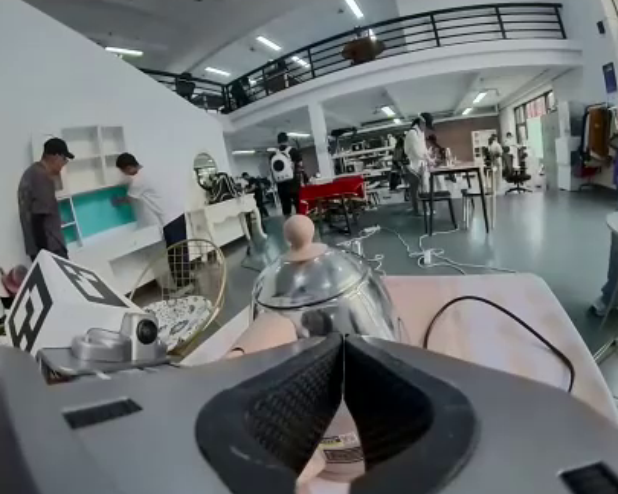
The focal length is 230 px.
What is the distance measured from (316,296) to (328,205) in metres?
3.263

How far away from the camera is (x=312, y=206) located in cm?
325.9

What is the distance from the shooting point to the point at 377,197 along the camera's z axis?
13.616ft

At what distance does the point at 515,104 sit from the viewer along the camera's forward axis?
3.494 m

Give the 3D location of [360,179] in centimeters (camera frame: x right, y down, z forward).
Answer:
(69.0, -91.3, 294.3)

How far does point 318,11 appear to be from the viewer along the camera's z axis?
3219mm

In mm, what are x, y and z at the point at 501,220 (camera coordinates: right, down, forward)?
(2423, -292, 2306)

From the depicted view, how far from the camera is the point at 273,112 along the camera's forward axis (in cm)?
442.4

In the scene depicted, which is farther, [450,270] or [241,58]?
[241,58]

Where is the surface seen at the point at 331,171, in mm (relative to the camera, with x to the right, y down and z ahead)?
(435, -1491, 4363)

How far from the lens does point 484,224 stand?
7.523ft

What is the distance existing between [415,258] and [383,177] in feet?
7.979

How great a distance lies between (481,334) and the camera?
0.941 feet

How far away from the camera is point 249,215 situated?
354.2 centimetres

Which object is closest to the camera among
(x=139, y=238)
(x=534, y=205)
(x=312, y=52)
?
(x=139, y=238)

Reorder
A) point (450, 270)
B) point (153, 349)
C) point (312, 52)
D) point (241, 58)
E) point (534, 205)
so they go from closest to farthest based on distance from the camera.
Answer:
point (153, 349), point (450, 270), point (534, 205), point (312, 52), point (241, 58)

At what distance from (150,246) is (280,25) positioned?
4.853 m

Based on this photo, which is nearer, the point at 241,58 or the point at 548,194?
the point at 548,194

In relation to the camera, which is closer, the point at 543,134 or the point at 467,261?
the point at 467,261

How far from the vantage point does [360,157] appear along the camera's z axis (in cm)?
406.2

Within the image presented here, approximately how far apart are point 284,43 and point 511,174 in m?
5.616

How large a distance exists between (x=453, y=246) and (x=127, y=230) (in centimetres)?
338.6

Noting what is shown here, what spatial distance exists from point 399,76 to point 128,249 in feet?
15.097
